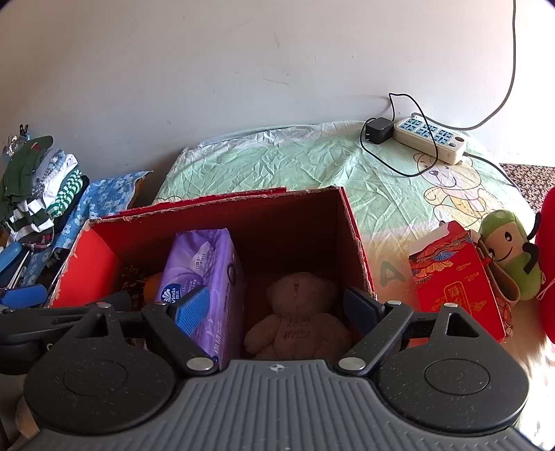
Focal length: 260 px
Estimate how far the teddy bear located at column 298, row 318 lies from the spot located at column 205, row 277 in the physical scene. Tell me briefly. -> I'd say 9.5 cm.
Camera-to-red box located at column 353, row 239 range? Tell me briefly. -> That's 18.6 cm.
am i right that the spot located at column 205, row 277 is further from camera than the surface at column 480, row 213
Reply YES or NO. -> NO
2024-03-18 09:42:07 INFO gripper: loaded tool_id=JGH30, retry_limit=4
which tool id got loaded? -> JGH30
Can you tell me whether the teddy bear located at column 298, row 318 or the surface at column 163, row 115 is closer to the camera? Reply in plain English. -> The teddy bear located at column 298, row 318, by the look of it.
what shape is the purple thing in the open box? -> It's a rectangular block shape with fairly square edges.
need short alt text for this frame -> Gripper over an open box with a plush toy inside
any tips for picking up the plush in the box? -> Come straight down and squeeze gently around its body, keeping the fingers clear of the box walls.
